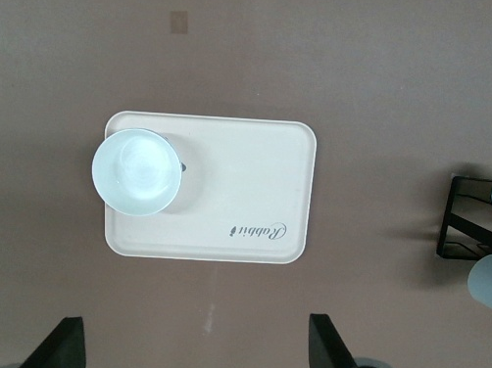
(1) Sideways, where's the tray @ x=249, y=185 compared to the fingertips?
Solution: 0.050 meters right.
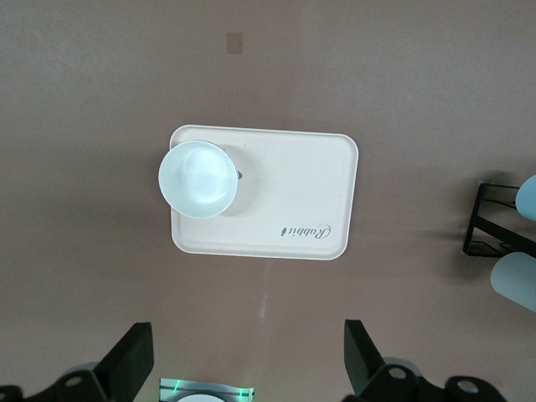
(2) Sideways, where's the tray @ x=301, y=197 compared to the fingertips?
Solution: 0.063 meters right.
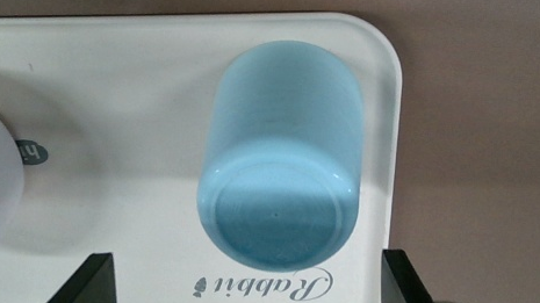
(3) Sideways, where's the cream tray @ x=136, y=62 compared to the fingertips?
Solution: 0.061 meters left.
